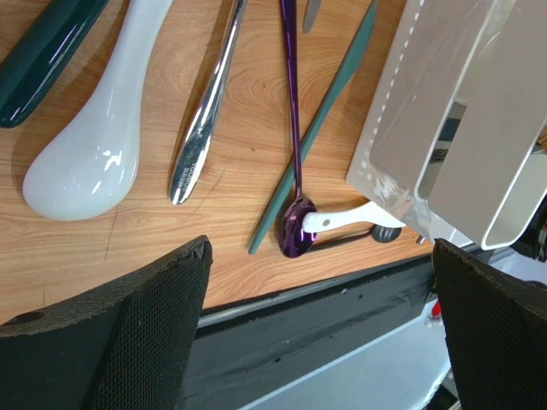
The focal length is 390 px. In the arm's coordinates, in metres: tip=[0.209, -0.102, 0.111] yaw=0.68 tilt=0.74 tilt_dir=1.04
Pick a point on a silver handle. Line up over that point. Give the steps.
Silver handle: at (192, 155)
Spot straight below the gripper: (198, 143)
Error right in the image ≈ -0.004 m
Error up in the image ≈ -0.005 m
Image right, in the arm's axes = (cos(yaw), sin(yaw)) = (cos(0.68), sin(0.68)) = (0.778, 0.629)
Image up, in the arm's axes = (-sin(yaw), cos(yaw)) = (-0.629, 0.778)
Move = error right * image right + error up * image up = -0.004 * (0.778, 0.629) + (-0.005) * (-0.629, 0.778) = (0.000, -0.006) m
New position = tip + move = (0.209, -0.102) + (0.000, -0.006) = (0.209, -0.108) m
Distance to move = sqrt(0.000^2 + (-0.006)^2) = 0.006 m
Lined up before the move (within 0.02 m)? 0.006 < 0.02, so yes
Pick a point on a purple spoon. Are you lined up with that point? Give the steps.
Purple spoon: at (296, 240)
Spot straight below the gripper: (198, 143)
Error right in the image ≈ 0.059 m
Error up in the image ≈ -0.103 m
Image right, in the arm's axes = (cos(yaw), sin(yaw)) = (cos(0.68), sin(0.68)) = (0.778, 0.629)
Image up, in the arm's axes = (-sin(yaw), cos(yaw)) = (-0.629, 0.778)
Move = error right * image right + error up * image up = 0.059 * (0.778, 0.629) + (-0.103) * (-0.629, 0.778) = (0.111, -0.043) m
New position = tip + move = (0.209, -0.102) + (0.111, -0.043) = (0.320, -0.145) m
Distance to move = sqrt(0.111^2 + (-0.043)^2) = 0.119 m
Lined up (within 0.02 m)? 0.119 >= 0.02, so no
